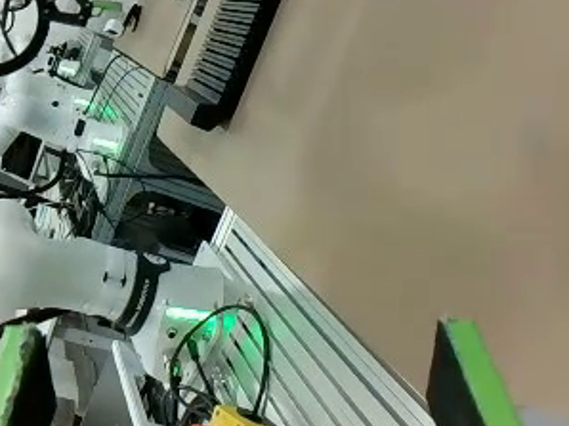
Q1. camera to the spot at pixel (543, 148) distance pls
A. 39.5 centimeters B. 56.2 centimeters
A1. A.

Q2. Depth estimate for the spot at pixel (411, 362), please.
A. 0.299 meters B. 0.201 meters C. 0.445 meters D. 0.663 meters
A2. C.

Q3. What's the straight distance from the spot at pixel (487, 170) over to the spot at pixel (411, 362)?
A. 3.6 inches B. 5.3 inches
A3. B.

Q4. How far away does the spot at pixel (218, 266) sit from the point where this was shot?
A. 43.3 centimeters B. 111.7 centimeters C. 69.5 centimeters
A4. B.

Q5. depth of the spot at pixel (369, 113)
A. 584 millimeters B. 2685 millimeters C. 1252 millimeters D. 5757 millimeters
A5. A.

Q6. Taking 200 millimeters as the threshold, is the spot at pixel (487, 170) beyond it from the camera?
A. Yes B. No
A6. A.

